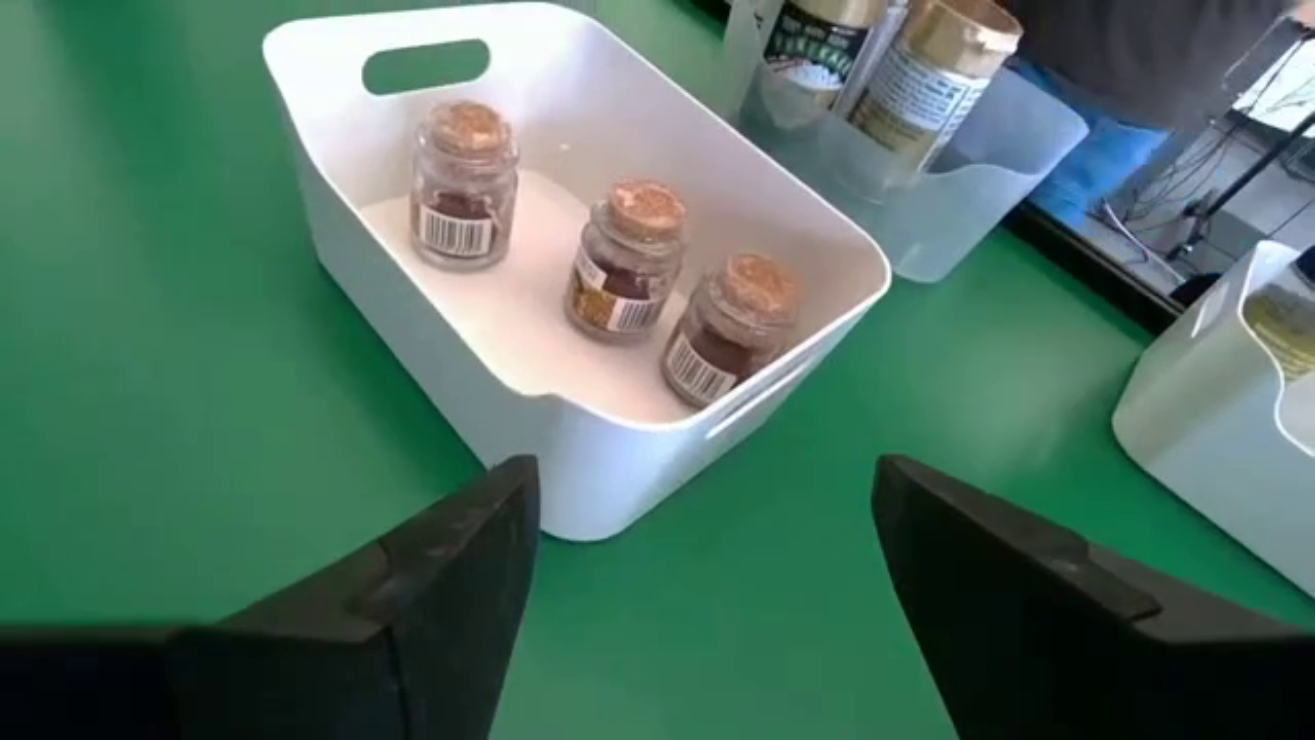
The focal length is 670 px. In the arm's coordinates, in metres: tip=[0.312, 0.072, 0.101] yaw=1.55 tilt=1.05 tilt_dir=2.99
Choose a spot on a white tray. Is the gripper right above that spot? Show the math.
White tray: pixel (615, 445)
Going straight down, the gripper lands at: (601, 674)
Gap right in the picture ≈ -0.010 m, ignoring height (the point only appears right of the landing spot because of the viewpoint)
Gap up in the picture ≈ 0.039 m
Picture right, in the arm's axes = (cos(yaw), sin(yaw)) = (cos(1.55), sin(1.55)) = (0.021, 1.000)
Picture up, in the arm's axes = (-sin(yaw), cos(yaw)) = (-1.000, 0.021)
Move = gap right × picture right + gap up × picture up = -0.010 × (0.021, 1.000) + 0.039 × (-1.000, 0.021) = (-0.039, -0.009) m
New position = tip + move = (0.312, 0.072) + (-0.039, -0.009) = (0.273, 0.063) m
Length of the move = √((-0.039)² + (-0.009)²) = 0.040 m
Lined up (within 0.02 m)? 0.040 ≥ 0.02, so no
